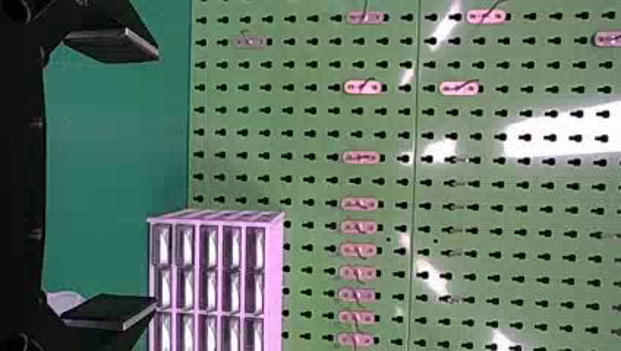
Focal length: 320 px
between pixel (88,68) and pixel (322,15) which is further from camera
[A] pixel (322,15)
[B] pixel (88,68)
Answer: [A] pixel (322,15)
What's the length of the vector from pixel (264,318) to pixel (88,68)?
[A] 47.1cm
[B] 96.5cm
[C] 23.0cm
[D] 197.9cm
Answer: [A] 47.1cm
Identify whichever of pixel (533,116) and pixel (264,318) lies farther from the camera.
[A] pixel (264,318)
[B] pixel (533,116)
Answer: [B] pixel (533,116)
